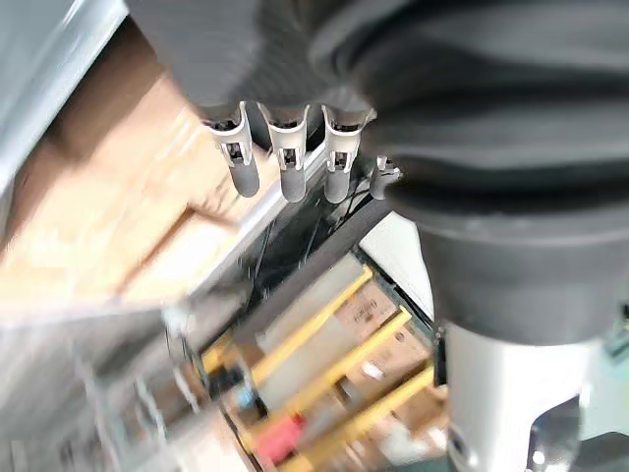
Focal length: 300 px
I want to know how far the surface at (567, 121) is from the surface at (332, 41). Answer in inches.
The distance is about 2.1 inches.

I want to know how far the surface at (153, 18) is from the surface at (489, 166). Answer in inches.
The distance is about 3.4 inches.

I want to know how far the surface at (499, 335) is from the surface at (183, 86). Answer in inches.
The distance is about 4.5 inches.

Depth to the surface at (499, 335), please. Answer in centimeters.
6.9 centimeters from the camera.

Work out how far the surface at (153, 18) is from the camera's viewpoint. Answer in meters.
Roughly 0.073 meters from the viewpoint.

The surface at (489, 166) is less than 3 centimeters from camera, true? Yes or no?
no

